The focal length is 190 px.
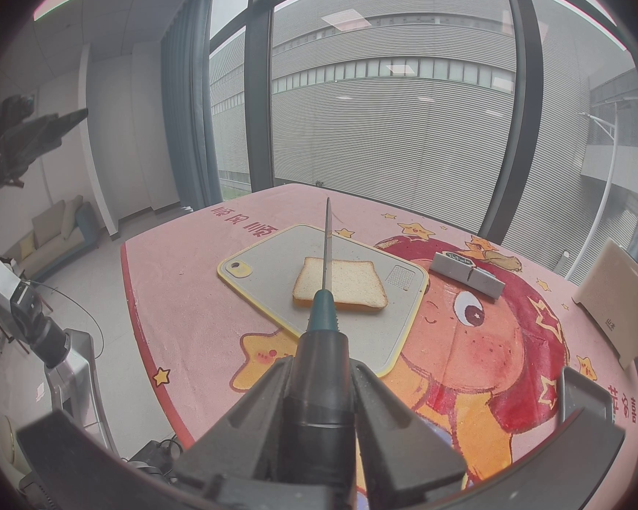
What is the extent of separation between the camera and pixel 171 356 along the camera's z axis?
0.141m

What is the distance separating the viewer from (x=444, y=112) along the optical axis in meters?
0.573

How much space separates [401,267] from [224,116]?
6.604 feet

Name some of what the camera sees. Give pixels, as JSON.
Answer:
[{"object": "knife", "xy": [327, 238]}, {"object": "cream toaster", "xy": [620, 301]}]

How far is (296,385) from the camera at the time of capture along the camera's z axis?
6.3 centimetres

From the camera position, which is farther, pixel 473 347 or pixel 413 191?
pixel 413 191

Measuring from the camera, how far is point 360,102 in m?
0.769

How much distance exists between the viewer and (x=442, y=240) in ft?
1.163

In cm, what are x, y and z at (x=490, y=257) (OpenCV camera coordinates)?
(35.4, 0.1, 30.8)

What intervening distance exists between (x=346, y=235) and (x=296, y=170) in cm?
104.7

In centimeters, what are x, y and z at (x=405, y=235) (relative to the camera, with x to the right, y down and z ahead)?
(17.3, -4.0, 36.0)

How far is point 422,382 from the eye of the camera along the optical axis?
0.132 meters

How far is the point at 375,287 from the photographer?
21.0cm

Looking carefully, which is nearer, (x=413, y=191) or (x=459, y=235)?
(x=459, y=235)

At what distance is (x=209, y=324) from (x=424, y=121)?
38.33 inches

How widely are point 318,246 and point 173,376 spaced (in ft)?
0.833

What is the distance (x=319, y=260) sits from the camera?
252mm
